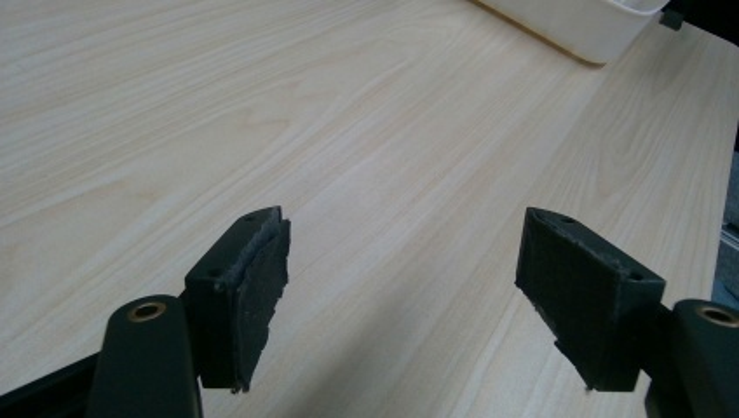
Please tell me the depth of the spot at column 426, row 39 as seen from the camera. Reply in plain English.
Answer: Around 11.8 inches.
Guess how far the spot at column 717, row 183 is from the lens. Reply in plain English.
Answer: 10.2 inches from the camera.
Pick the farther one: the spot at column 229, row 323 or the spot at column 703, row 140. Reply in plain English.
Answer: The spot at column 703, row 140, it's more distant.
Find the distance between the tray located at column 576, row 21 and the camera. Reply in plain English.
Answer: I'd say 11.8 inches.
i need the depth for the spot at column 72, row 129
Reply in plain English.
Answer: Approximately 7.4 inches.
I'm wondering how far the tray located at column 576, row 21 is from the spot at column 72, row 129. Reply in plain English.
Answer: roughly 13.8 inches
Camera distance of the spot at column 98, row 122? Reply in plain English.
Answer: The camera is 7.6 inches from the spot at column 98, row 122.
